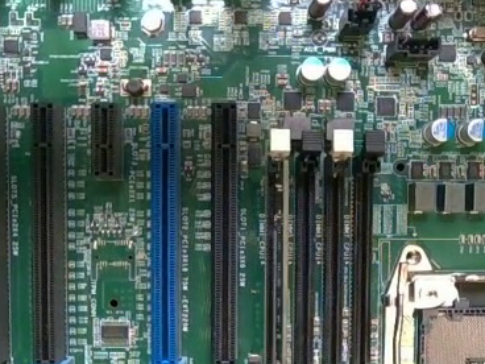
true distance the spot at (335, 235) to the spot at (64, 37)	0.119m
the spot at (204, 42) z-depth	0.190m
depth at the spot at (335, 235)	0.185m
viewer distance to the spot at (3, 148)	0.184m
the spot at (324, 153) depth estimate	0.189m
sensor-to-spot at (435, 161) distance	0.189m
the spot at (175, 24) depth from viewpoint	0.190m
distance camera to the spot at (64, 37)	0.189m
